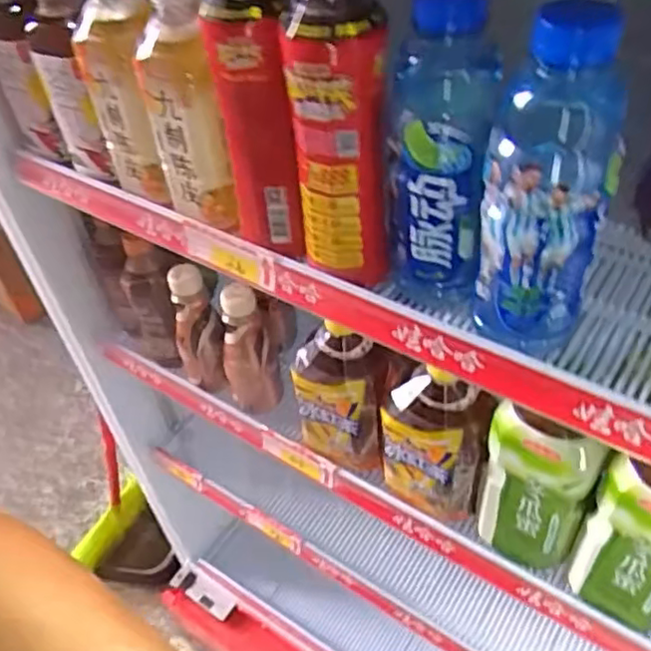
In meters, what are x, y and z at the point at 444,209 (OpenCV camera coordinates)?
(0.074, -0.072, 0.410)

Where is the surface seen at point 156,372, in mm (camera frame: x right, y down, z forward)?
(-202, 56, 791)

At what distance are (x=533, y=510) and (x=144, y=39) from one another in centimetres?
46.6

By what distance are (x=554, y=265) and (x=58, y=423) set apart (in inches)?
73.91

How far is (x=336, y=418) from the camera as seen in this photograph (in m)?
0.615

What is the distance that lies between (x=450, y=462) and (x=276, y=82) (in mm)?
329

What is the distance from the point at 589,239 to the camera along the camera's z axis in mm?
363

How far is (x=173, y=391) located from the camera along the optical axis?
0.784 metres

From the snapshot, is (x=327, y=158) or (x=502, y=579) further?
(x=502, y=579)

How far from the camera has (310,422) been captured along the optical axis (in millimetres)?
650

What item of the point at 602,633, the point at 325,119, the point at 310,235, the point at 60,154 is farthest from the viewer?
the point at 60,154

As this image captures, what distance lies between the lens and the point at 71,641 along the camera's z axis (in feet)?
1.137

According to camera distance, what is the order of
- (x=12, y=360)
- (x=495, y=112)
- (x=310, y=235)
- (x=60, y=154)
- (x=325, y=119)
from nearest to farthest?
(x=495, y=112)
(x=325, y=119)
(x=310, y=235)
(x=60, y=154)
(x=12, y=360)

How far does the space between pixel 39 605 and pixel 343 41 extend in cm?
34.7

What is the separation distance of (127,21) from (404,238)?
0.846 feet

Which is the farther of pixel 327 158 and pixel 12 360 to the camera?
pixel 12 360

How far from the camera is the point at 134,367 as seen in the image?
80.5 cm

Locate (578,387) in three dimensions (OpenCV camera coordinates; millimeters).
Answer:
(151, 37, 394)

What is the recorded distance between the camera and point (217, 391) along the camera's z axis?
760 millimetres

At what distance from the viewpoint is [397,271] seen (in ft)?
1.593

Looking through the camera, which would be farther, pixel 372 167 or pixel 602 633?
pixel 602 633

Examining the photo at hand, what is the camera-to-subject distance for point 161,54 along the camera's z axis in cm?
45.3

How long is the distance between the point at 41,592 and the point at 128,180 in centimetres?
34.3
